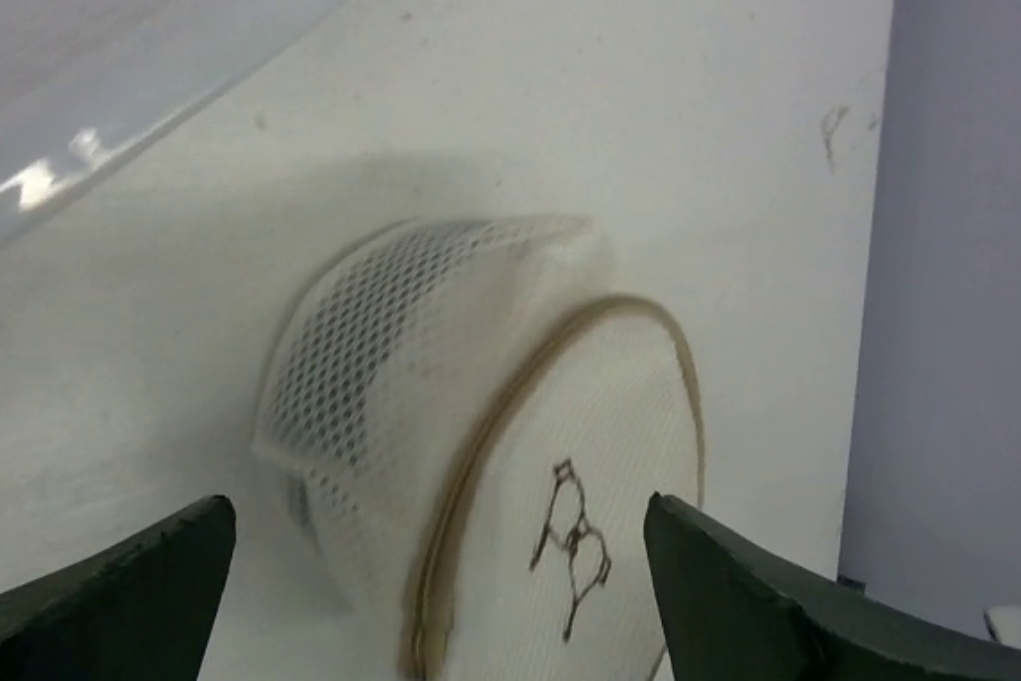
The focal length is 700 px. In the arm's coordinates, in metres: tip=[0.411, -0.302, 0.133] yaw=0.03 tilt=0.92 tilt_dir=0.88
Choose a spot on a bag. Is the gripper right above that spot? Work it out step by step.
Bag: at (494, 474)
Spot straight below the gripper: (226, 406)
Gap right in the image ≈ 0.025 m
Gap up in the image ≈ -0.003 m
Image right, in the arm's axes = (cos(yaw), sin(yaw)) = (cos(0.03), sin(0.03)) = (1.000, 0.030)
Image up, in the arm's axes = (-sin(yaw), cos(yaw)) = (-0.030, 1.000)
Move = gap right × image right + gap up × image up = 0.025 × (1.000, 0.030) + (-0.003) × (-0.030, 1.000) = (0.025, -0.002) m
Target = tip + move = (0.411, -0.302) + (0.025, -0.002) = (0.436, -0.304) m
Length of the move = √(0.025² + (-0.002)²) = 0.025 m
Lined up (within 0.02 m)? 0.025 ≥ 0.02, so no
